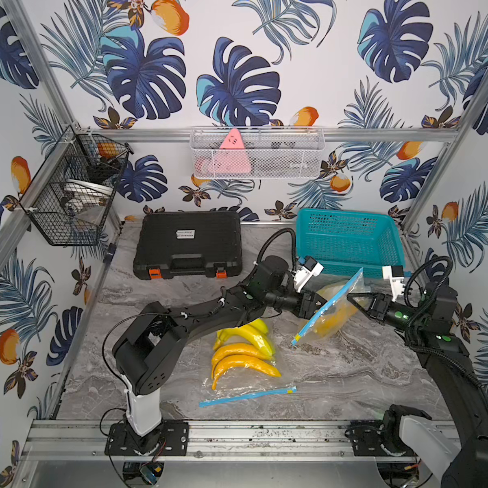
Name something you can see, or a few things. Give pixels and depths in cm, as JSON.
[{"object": "pink triangular item", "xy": [232, 154], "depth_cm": 93.9}, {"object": "black wire basket", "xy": [68, 204], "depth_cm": 85.5}, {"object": "aluminium front rail", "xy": [208, 439], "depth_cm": 77.0}, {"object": "black plastic tool case", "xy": [190, 243], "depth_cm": 109.1}]
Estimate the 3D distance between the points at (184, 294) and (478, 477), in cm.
83.7
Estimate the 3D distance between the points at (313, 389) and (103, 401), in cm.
57.5
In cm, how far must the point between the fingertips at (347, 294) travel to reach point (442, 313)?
21.2
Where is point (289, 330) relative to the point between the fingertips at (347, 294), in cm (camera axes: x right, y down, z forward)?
-12.3, 13.5, 17.8
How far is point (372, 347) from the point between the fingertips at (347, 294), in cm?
25.9
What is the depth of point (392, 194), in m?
1.18
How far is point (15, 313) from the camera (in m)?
0.72
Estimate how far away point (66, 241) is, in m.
0.80
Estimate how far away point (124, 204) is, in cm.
121.5
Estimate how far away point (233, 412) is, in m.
0.81
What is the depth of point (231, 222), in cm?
114.4
